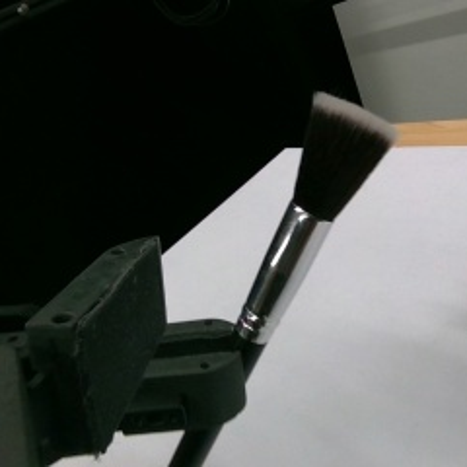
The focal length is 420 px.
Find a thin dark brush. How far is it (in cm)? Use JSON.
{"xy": [351, 137], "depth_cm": 10.7}
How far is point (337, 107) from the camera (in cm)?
10.7
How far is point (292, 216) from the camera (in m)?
0.119
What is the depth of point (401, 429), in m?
0.236
